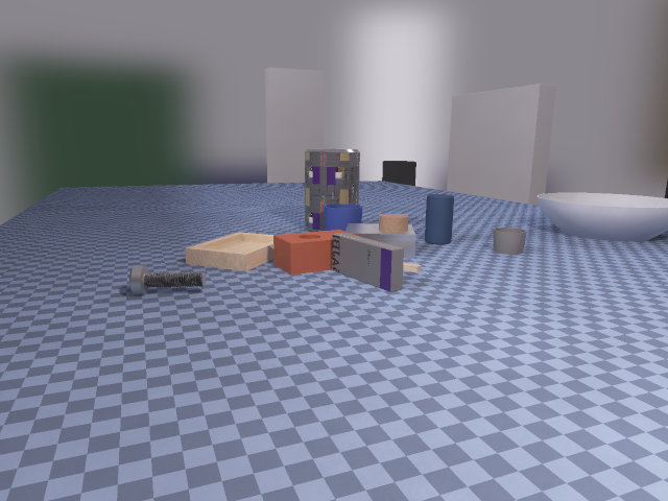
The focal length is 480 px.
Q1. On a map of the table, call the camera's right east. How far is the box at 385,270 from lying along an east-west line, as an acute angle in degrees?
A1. 55

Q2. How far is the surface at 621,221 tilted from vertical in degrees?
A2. 35

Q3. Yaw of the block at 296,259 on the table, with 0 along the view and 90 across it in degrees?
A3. 62

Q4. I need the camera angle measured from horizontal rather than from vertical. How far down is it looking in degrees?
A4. 12

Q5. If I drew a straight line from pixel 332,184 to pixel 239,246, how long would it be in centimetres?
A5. 16.5

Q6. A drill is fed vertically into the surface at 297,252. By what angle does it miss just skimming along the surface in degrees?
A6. 0

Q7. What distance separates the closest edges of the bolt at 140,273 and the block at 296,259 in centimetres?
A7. 8.2

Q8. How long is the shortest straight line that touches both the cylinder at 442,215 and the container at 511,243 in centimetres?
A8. 5.1

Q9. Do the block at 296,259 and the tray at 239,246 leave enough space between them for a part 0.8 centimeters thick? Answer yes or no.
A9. yes

